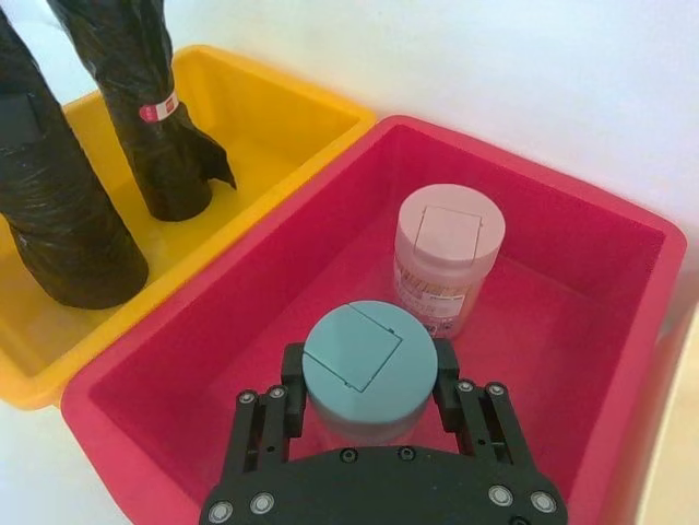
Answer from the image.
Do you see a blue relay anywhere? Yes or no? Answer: no
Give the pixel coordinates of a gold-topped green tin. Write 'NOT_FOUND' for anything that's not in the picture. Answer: NOT_FOUND
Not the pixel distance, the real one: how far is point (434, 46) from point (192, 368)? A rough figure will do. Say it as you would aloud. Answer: twenty-two centimetres
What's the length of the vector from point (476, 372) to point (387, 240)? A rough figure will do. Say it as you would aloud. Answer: eleven centimetres
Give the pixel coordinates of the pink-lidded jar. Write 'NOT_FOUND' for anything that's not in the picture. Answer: (448, 246)
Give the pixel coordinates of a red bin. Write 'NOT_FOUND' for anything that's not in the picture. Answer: (524, 186)
